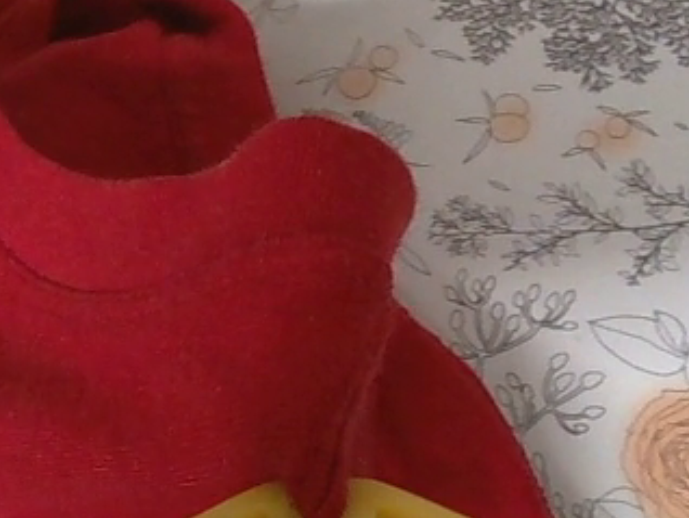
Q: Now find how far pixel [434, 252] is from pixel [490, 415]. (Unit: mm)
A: I'd say 54 millimetres.
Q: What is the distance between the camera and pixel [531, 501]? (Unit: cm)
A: Somewhere near 19.5 centimetres.
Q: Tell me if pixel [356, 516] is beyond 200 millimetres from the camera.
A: no
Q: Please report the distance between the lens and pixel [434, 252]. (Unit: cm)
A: Maybe 24.4 centimetres.
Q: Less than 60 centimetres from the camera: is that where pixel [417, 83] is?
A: yes
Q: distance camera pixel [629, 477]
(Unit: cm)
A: Close to 22.5 centimetres.
